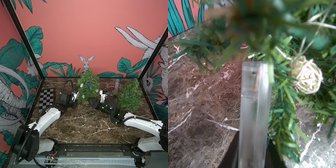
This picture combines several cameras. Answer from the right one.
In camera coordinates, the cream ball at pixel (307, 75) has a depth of 80mm.
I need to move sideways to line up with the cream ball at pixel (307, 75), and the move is 48mm right.
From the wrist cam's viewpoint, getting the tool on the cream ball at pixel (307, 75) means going up.
